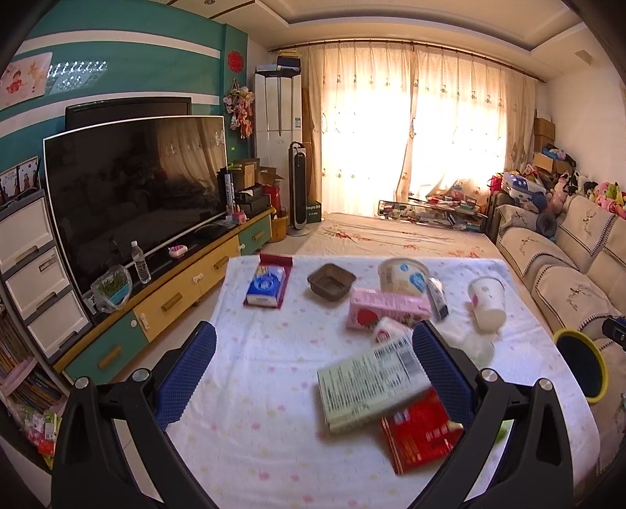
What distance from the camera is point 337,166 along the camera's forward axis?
8.937 ft

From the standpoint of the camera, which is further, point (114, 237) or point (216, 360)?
point (114, 237)

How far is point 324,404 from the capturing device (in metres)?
0.22

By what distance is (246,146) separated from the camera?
2298 mm

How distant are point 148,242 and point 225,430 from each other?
57.05 inches

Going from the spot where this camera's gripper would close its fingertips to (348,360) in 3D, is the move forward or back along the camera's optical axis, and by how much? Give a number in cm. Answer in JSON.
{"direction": "forward", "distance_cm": 11.7}

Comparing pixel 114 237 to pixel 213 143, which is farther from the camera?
pixel 213 143

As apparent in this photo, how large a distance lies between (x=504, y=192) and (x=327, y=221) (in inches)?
76.83

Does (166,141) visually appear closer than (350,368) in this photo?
No

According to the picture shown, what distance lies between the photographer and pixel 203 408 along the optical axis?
21.8 cm

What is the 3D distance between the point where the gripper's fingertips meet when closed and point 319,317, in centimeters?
24.5

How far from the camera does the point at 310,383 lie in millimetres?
261

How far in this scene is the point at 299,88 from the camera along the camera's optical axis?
2.11 m

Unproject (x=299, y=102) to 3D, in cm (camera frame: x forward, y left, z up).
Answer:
(218.6, 12.1, 166.4)

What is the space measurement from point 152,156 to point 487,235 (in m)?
3.05

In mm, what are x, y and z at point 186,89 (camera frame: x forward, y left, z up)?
(1434, 1032, 1396)

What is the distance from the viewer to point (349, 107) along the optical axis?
7.747 feet

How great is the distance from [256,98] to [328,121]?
90.7cm

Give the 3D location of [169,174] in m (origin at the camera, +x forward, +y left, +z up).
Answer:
(1.344, 0.946, 0.558)

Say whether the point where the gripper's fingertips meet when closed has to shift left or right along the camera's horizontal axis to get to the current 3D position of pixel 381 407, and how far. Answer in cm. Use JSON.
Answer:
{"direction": "right", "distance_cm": 6.9}

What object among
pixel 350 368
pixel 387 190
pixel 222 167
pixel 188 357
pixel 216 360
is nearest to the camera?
pixel 188 357

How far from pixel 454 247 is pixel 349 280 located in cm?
183.5

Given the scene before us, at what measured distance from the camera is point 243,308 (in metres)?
0.39

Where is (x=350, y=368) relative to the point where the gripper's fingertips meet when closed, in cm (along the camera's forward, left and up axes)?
(10.8, -4.4, -8.5)

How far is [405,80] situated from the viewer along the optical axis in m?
2.01

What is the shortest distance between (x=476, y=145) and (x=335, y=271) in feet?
9.21

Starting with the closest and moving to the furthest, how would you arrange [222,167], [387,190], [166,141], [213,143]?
[166,141], [213,143], [222,167], [387,190]
